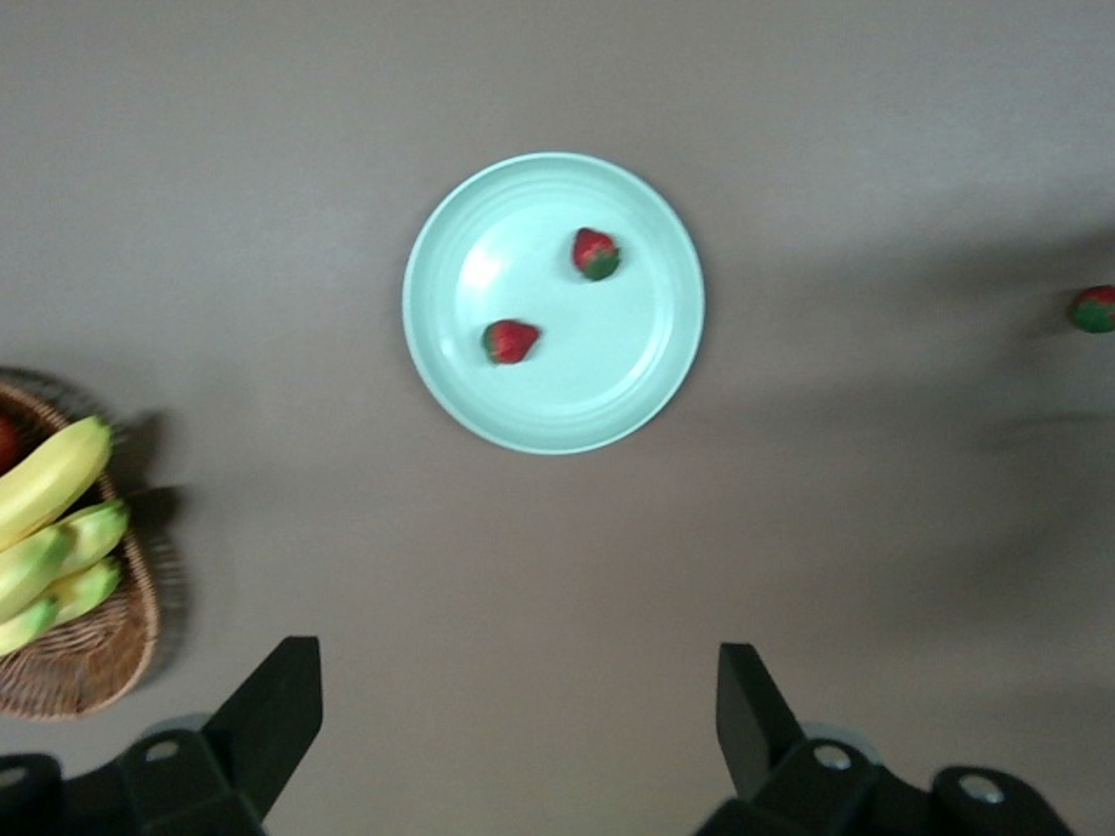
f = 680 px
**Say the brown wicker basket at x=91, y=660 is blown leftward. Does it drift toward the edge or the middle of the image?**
the edge

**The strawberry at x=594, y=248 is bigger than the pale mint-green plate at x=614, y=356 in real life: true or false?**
false

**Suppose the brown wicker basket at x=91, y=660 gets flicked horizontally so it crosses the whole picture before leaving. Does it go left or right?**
right

